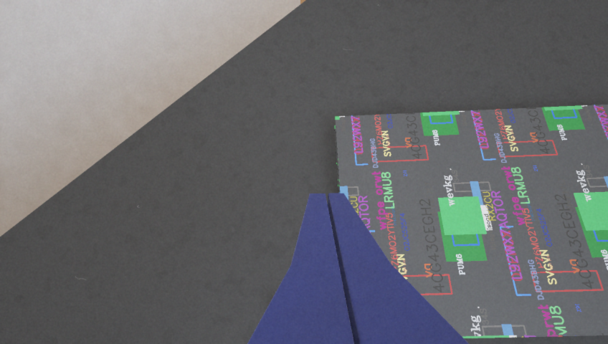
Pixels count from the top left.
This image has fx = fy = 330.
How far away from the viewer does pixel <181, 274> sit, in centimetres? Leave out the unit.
19.3
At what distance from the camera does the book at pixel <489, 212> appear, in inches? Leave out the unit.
7.3
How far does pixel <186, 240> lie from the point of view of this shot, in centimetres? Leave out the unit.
20.0
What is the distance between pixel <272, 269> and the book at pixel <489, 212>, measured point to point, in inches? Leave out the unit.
5.0
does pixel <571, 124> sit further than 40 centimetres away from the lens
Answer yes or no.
no
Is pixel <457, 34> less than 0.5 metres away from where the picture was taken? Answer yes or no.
yes
